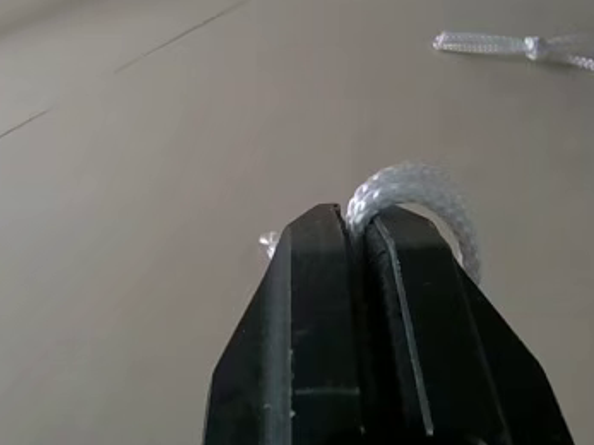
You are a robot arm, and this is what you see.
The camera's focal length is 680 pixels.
Q: Quick one: depth of the surface at (570, 83), in cm? A rough figure will do.
A: 23 centimeters
Q: Between the surface at (98, 421) and the surface at (81, 5), how far is it, in cm? A rough figure will do.
A: 23 centimeters
Q: I'd like to know which is nearer the camera: the surface at (19, 219) or the surface at (98, 421).
A: The surface at (98, 421)
Q: Depth reading at the surface at (529, 358), in cm? A rough figure will do.
A: 7 centimeters
Q: I'd like to know which is nearer the camera: the surface at (91, 72) or the surface at (81, 5).
A: The surface at (91, 72)
Q: How far does the surface at (558, 71) lie from the point of view of this shot, in cm? A rough figure will do.
A: 24 centimeters
Q: The surface at (570, 83) from the surface at (19, 219), distance, in cm? A rough figure will do.
A: 19 centimeters
